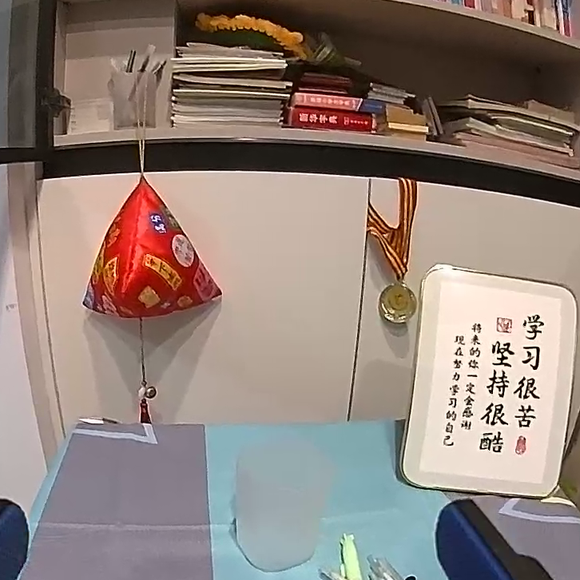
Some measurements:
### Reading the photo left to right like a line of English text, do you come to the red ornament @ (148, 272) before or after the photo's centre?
Before

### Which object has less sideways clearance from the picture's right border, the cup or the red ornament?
The cup

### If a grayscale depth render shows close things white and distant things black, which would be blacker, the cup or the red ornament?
The red ornament

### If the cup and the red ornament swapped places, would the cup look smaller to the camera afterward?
Yes

